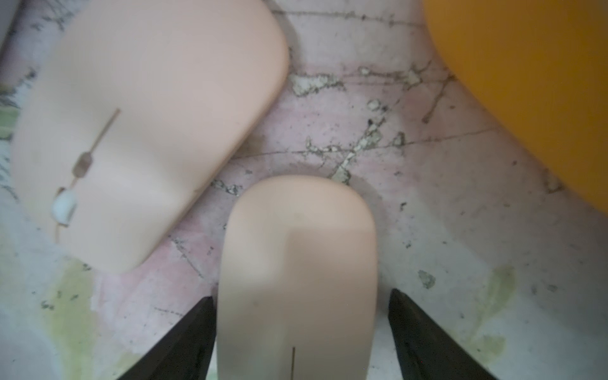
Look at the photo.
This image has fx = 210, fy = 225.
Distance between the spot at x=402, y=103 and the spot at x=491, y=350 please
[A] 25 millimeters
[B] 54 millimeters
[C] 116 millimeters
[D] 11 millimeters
[C] 116 millimeters

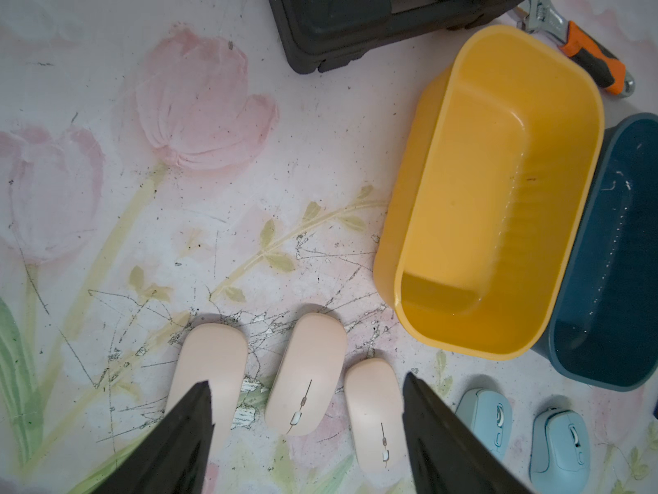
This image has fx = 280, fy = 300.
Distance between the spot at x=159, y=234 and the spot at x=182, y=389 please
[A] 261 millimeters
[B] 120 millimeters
[B] 120 millimeters

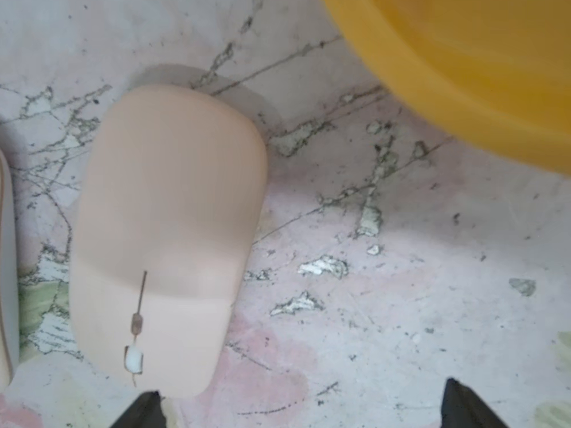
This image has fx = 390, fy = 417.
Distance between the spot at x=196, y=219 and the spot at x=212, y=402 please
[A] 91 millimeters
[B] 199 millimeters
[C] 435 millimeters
[A] 91 millimeters

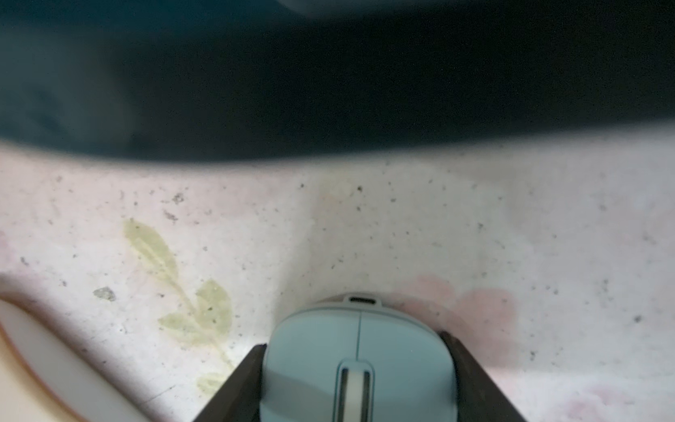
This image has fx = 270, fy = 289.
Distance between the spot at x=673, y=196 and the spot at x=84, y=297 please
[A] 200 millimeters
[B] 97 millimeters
[A] 200 millimeters

